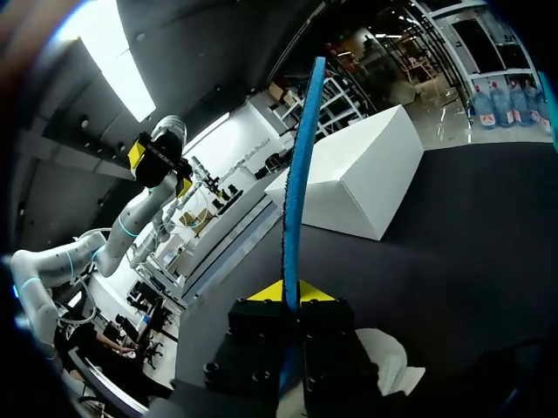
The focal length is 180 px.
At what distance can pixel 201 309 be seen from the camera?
1.898 feet

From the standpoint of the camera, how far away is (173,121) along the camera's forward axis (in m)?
0.340

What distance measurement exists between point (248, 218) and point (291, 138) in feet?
8.643

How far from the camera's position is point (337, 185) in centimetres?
26.1

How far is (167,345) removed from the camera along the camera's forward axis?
2318 mm

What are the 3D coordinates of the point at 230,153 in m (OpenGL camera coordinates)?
(-1.572, 1.557, -4.326)

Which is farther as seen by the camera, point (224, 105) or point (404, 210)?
point (224, 105)

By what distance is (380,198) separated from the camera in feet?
0.941

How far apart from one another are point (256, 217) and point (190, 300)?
67.6 centimetres

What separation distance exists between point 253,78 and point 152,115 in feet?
8.724

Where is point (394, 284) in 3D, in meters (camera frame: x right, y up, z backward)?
(0.145, -0.099, -0.217)

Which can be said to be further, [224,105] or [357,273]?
[224,105]

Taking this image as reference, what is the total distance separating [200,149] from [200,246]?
130.48 inches

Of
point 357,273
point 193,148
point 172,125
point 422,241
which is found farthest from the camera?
point 193,148

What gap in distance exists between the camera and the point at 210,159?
4.173 meters

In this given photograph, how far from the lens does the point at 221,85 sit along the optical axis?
12.039 ft

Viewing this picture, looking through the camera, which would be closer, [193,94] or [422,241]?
[422,241]

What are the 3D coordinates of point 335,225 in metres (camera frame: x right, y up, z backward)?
(0.094, -0.025, -0.390)

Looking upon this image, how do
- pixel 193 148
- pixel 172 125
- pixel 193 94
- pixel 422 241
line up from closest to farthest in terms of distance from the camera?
pixel 422 241 < pixel 172 125 < pixel 193 94 < pixel 193 148

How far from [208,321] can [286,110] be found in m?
5.172

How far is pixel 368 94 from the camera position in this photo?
254.8 cm

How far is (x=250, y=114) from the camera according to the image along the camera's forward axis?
440.6 centimetres

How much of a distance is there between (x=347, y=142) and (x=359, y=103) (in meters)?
2.987
